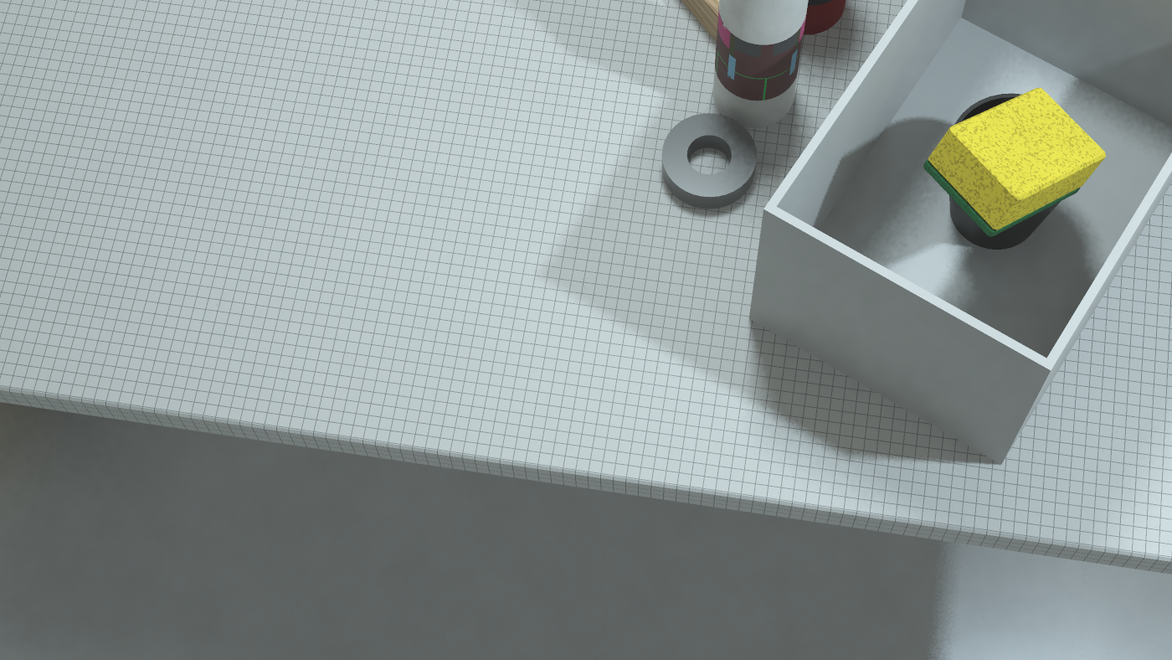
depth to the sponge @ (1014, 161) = 1.22 metres
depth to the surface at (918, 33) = 1.32 metres
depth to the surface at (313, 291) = 1.37 metres
